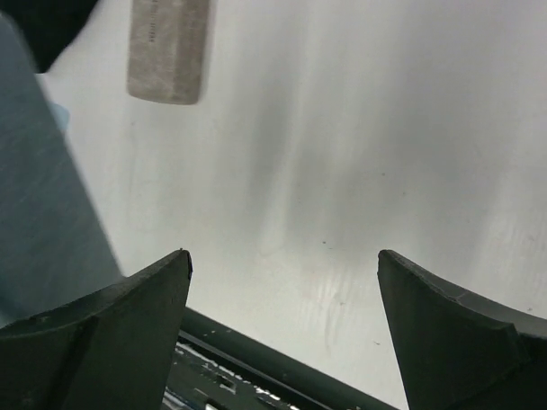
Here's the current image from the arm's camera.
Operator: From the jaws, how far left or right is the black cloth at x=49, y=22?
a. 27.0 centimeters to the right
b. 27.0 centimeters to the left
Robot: b.
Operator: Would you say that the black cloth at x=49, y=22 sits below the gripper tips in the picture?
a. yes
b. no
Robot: b.
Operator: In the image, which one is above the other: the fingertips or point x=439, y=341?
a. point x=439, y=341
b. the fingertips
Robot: b.
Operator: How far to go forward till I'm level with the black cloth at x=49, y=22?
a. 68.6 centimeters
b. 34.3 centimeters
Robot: b.
